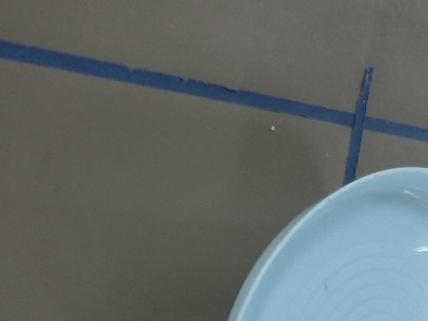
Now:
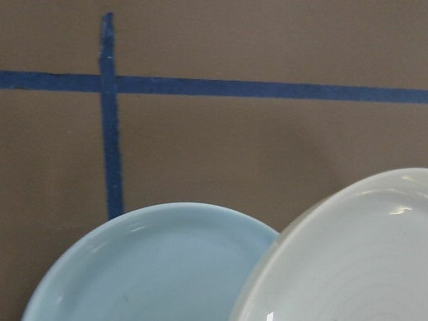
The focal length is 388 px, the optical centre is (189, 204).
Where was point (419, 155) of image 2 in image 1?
out of view
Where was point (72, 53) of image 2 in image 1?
[340, 92]
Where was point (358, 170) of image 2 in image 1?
out of view
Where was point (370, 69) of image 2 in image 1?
out of view
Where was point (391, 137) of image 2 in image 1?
out of view
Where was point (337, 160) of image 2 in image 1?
out of view
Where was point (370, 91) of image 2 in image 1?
out of view
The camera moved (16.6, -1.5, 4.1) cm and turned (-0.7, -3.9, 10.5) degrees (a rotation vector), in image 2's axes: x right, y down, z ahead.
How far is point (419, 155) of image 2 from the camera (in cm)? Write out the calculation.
In image 1: out of view, so can't triangulate
Depth ≈ 26.7 cm
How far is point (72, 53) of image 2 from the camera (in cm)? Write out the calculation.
In image 1: (340, 92)
Lens distortion: small
With the camera's turn undone = (340, 92) rotated by (0.7, 3.9, -10.5) degrees = (347, 55)
Parallax in x = 347 - 72 = 275 px
Pixels from centre = 347 - 189 = 158 px
Depth = (focal length * move right - pixels from centre * move ahead) / parallax = (388 * 16.6 - 158 * 4.1) / 275 = (6440.8 - 647.8) / 275 = 5793 / 275 = 21.1 cm
